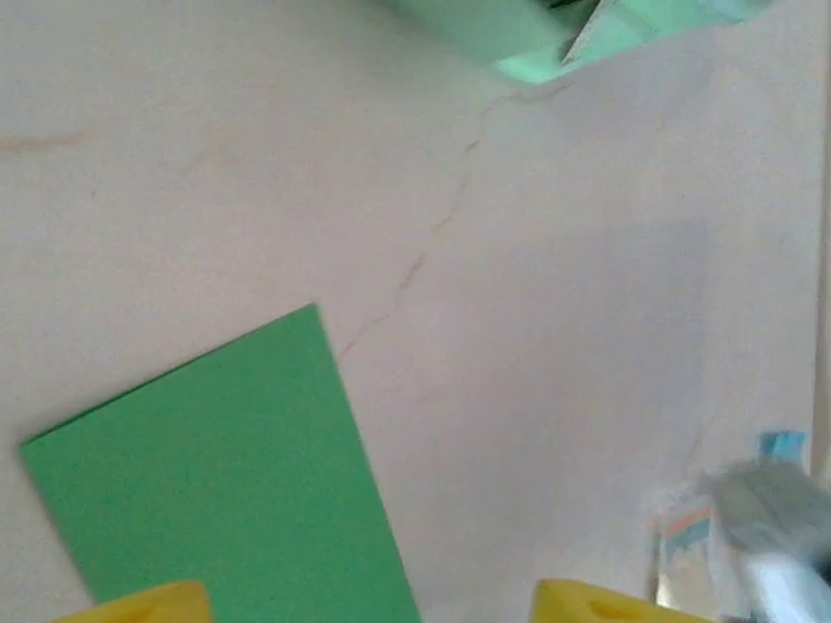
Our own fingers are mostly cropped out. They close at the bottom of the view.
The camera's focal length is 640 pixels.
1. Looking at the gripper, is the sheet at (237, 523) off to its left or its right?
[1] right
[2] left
[2] left
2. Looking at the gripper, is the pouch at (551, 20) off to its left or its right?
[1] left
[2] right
[2] right
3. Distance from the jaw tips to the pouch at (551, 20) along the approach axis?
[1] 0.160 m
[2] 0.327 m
[1] 0.160 m
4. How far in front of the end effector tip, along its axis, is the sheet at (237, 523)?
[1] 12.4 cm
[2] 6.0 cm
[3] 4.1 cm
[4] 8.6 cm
[4] 8.6 cm
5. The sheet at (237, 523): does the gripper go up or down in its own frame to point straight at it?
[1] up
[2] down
[2] down
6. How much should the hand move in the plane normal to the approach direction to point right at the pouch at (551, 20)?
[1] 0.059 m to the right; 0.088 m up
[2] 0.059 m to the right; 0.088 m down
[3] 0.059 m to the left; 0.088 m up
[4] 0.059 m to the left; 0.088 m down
[1] 0.059 m to the right; 0.088 m up
